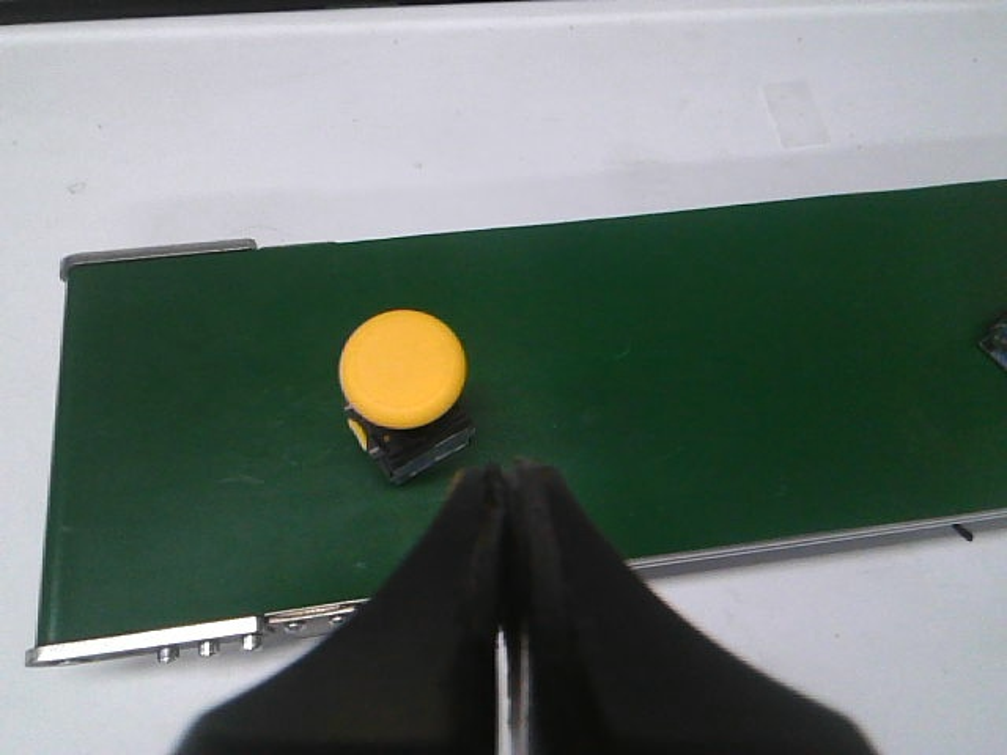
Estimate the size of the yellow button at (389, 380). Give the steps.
Physical size ≈ 4.0 cm
Edges: (359, 412), (445, 325)
Apparent size = √((445 − 359)² + (412 − 325)²) = 122 px
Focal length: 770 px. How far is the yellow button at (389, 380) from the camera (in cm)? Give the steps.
Distance from the camera = focal length × physical size / apparent size = 770 × 4.0 / 122 = 25.2 cm
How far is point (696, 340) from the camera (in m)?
0.324
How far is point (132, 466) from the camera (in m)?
0.289
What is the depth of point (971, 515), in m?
0.301
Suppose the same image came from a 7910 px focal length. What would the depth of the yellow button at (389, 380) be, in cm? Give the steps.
Distance from the camera = focal length × physical size / apparent size = 7910 × 4.0 / 122 = 259.3 cm
